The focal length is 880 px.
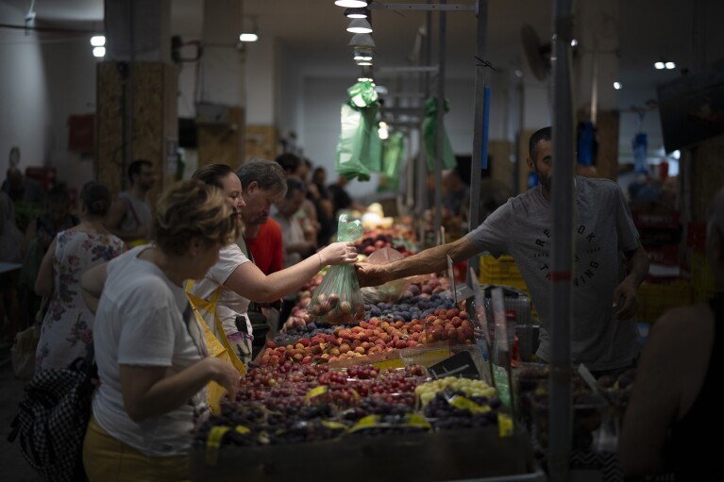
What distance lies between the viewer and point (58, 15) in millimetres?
15883

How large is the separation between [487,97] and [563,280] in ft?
8.71

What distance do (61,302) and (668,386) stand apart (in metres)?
4.47

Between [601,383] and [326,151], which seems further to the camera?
[326,151]

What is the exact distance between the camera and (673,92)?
7996 millimetres

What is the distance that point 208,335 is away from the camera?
3.51 meters

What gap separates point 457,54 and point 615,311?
1976 centimetres

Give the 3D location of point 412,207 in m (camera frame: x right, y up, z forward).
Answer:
(0.81, 0.54, 13.95)

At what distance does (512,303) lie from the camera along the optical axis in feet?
18.7

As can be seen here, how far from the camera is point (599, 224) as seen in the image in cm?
389

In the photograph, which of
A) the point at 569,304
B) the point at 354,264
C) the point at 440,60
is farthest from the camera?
the point at 440,60

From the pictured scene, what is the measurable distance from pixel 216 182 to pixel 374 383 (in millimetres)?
1133

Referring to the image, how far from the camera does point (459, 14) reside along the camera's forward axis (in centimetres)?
1541

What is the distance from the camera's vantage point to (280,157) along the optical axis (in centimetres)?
945

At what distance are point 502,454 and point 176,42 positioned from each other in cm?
1227

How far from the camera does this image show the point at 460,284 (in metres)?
4.62

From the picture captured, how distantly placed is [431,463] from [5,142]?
1098 cm

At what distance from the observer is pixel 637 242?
403 cm

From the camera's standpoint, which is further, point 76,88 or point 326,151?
point 326,151

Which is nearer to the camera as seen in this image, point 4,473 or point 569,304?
point 569,304

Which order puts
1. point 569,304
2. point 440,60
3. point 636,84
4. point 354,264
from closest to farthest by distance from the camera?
point 569,304
point 354,264
point 440,60
point 636,84

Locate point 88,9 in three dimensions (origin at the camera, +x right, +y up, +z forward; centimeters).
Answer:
(-479, 405, 1531)

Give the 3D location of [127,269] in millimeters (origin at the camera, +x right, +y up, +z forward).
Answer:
(-721, -87, 2695)
